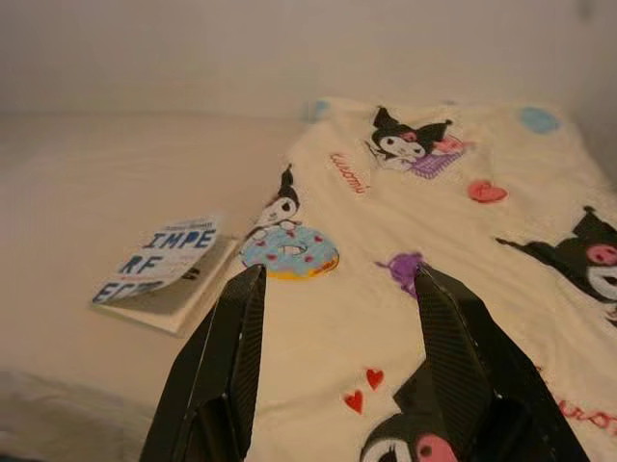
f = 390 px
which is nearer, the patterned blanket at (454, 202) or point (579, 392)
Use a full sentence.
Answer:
Weighing the patterned blanket at (454, 202) against point (579, 392) for camera distance, the nearer is point (579, 392).
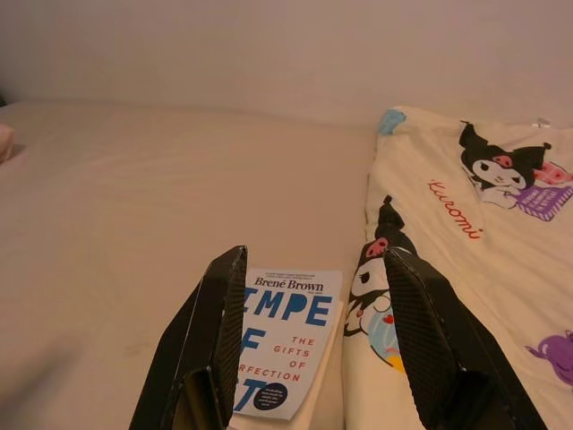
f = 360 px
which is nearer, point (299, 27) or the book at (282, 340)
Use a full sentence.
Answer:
Weighing point (299, 27) against the book at (282, 340) for camera distance, the nearer is the book at (282, 340).
